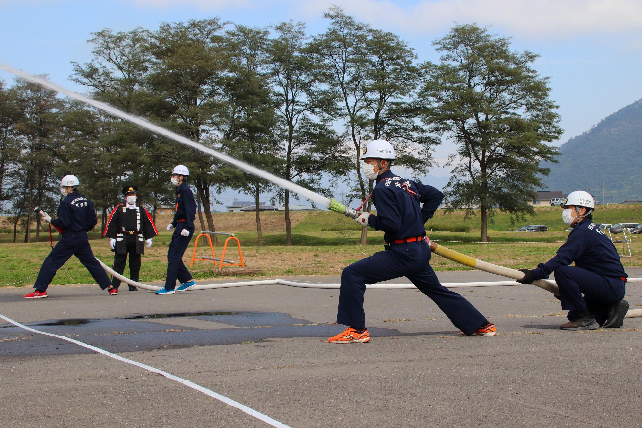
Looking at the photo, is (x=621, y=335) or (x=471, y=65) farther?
(x=471, y=65)

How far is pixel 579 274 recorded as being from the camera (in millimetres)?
6402

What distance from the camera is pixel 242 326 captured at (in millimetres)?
6738

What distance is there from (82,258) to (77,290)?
3.48 feet

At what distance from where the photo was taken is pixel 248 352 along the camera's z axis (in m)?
5.20

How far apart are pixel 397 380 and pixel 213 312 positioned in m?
4.23

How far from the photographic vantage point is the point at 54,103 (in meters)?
48.1

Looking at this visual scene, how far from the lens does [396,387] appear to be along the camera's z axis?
4105 mm

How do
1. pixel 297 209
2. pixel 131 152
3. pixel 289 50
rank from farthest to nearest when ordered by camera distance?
pixel 297 209
pixel 289 50
pixel 131 152

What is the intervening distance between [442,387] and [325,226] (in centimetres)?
6300

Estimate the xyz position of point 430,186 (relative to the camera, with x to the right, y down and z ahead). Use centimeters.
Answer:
(120, -30, 599)

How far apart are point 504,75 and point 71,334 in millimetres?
43904

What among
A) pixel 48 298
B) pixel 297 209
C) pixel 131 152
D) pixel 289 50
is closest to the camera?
pixel 48 298

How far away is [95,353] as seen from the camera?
5.08m

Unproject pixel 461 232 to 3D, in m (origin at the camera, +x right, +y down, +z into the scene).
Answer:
(14.79, 1.97, 57.97)

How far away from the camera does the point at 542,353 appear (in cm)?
521

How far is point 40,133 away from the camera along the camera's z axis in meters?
49.1

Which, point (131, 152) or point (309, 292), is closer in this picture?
point (309, 292)

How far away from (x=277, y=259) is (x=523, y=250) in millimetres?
10783

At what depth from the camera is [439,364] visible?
4777 mm

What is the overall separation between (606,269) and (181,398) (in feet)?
16.8

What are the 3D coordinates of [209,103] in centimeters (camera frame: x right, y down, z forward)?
(-710, -701, 3488)

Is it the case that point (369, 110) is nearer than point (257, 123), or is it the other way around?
point (257, 123)
